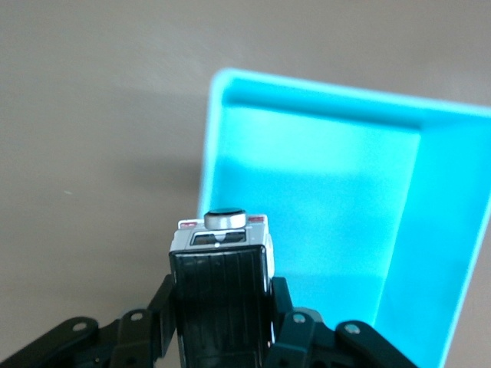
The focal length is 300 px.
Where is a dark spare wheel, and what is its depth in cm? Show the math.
Pixel: (224, 218)
Endpoints: (204, 221), (245, 218)
Apparent span = √((245 - 204)² + (221 - 218)²) = 41 px
True span ≈ 2.1 cm
Distance = focal length × true span / apparent span = 300 × 2.1 / 41 = 15.4 cm
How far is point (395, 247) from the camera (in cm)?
35.6
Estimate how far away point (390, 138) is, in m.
0.333
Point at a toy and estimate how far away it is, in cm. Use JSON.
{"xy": [221, 265], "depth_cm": 13.4}
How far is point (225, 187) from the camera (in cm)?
32.9
